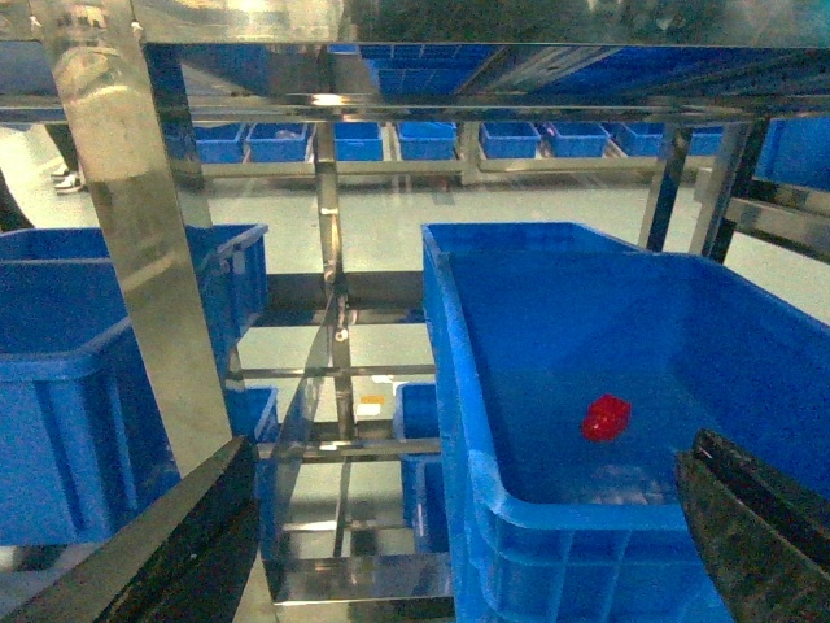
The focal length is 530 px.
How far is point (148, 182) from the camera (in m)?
0.22
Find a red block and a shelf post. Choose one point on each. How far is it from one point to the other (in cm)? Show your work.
Red block: at (606, 415), depth: about 55.8 cm
Shelf post: at (123, 234), depth: about 23.5 cm
Offset across the image: about 35.6 cm
Depth offset = 55.8 - 23.5 = 32.3 cm
Straight-line distance = sqrt(offset across the image^2 + depth offset^2) = sqrt(35.6^2 + 32.3^2) = 48.1 cm
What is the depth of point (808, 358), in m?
0.46
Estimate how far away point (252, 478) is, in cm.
10.0
